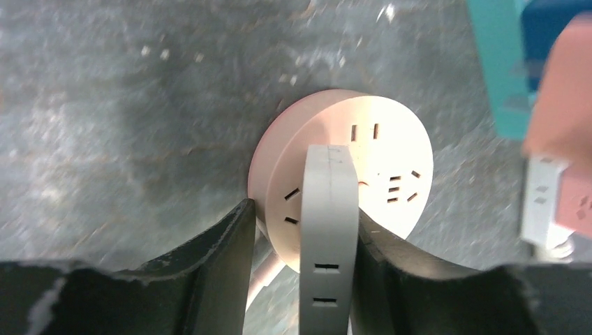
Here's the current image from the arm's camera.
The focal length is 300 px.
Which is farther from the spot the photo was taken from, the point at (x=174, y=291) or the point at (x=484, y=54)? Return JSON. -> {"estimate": "point at (x=484, y=54)"}
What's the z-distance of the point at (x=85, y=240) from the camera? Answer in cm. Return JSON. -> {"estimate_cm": 12.8}
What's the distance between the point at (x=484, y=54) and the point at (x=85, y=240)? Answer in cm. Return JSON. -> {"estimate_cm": 26.4}
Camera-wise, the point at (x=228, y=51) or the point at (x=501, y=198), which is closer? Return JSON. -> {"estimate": "point at (x=228, y=51)"}
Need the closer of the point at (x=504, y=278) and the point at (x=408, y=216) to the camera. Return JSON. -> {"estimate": "point at (x=504, y=278)"}
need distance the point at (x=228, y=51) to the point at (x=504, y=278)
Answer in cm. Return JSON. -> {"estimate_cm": 13.4}
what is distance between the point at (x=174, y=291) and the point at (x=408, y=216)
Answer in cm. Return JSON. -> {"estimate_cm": 14.5}
